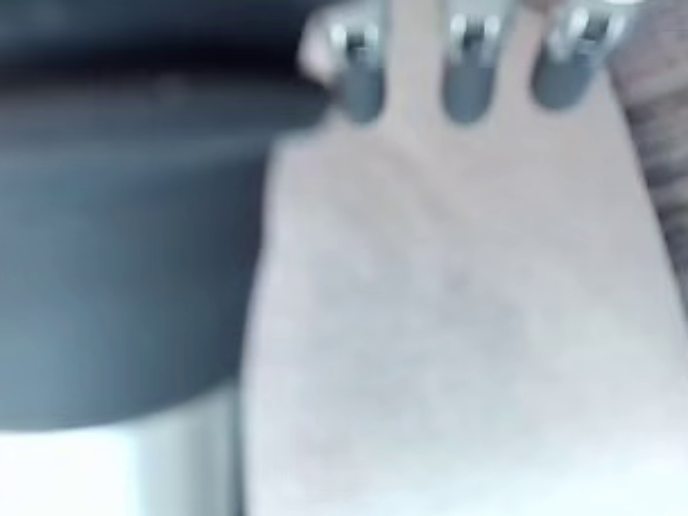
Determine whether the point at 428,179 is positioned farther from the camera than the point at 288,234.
yes
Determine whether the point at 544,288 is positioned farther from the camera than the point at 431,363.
yes
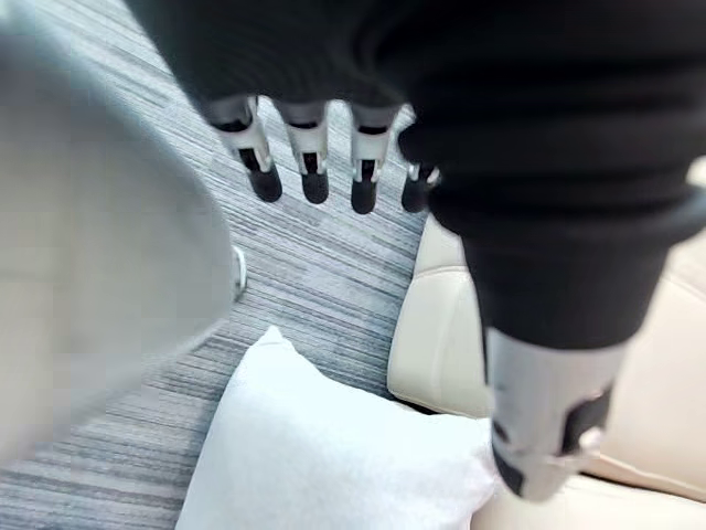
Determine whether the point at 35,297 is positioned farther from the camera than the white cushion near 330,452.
no
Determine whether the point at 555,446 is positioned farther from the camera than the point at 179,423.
no
